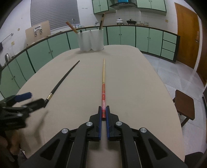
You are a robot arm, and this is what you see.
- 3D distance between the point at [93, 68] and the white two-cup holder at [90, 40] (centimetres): 24.4
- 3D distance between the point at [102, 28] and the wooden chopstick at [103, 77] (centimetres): 243.8
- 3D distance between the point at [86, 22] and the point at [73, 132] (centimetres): 287.0
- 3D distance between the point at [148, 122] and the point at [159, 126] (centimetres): 2.3
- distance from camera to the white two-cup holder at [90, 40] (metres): 0.379
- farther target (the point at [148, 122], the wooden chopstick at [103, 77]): wooden chopstick at [103, 77]
